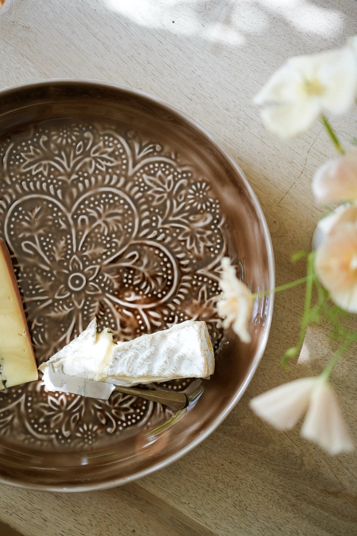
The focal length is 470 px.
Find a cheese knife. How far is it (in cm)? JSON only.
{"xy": [109, 388], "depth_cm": 36.7}
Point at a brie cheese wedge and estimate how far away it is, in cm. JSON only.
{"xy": [136, 356], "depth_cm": 36.7}
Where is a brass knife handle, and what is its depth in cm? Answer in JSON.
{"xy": [157, 396], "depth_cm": 36.4}
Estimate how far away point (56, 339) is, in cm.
37.8
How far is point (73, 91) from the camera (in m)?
0.37
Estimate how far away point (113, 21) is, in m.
0.39
